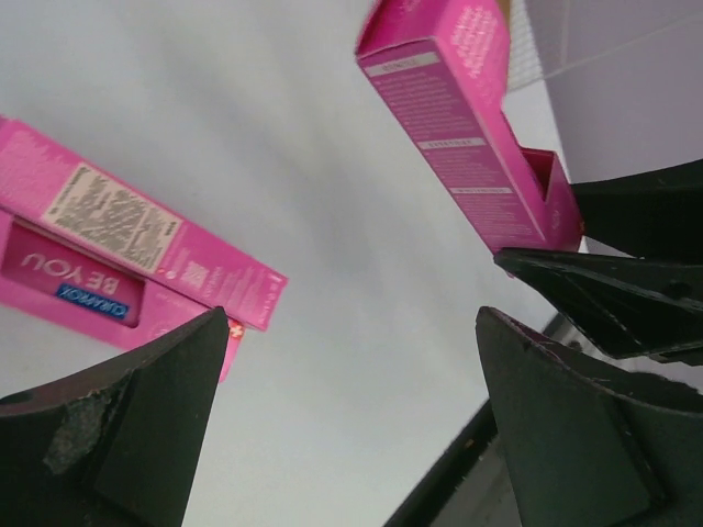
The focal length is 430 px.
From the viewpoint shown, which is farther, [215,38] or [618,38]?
[618,38]

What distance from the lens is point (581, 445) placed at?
0.266ft

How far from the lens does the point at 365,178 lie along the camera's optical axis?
36.8 centimetres

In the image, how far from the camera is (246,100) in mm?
298

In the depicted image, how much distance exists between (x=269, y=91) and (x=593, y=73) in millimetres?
546

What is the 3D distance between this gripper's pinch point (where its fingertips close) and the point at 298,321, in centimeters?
17.2

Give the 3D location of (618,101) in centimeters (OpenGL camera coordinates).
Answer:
(38.7, 24.3, -62.4)

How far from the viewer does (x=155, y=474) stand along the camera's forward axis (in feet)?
0.319

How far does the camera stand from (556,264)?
199 millimetres

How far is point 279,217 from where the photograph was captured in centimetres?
31.0

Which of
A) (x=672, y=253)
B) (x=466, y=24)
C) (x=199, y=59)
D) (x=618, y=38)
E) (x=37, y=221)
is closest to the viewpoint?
(x=466, y=24)

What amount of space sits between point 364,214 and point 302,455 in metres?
0.194

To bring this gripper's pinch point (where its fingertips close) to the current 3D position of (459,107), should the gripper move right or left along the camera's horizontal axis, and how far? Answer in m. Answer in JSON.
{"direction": "right", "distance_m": 0.036}

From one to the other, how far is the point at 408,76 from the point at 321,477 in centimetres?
28.9

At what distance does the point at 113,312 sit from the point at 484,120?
189 mm

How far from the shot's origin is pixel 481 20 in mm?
132

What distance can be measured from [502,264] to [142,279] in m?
0.186

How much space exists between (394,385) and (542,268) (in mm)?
205

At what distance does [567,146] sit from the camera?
0.693 m

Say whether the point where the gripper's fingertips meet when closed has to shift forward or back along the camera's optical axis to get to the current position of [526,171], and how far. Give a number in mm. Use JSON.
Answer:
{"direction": "forward", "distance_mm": 25}

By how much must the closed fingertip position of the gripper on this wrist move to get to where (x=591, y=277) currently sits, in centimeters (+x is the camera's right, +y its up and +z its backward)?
(10.7, 1.3, -4.1)

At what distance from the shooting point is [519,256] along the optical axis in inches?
8.29

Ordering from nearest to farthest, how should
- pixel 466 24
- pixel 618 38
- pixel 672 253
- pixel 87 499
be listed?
pixel 87 499 → pixel 466 24 → pixel 672 253 → pixel 618 38

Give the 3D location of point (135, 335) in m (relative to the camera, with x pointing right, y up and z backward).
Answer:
(-0.110, -0.034, -0.213)

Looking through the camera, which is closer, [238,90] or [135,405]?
[135,405]

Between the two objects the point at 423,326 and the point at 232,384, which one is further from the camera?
the point at 423,326

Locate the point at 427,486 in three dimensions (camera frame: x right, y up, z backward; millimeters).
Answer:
(67, -204, -396)
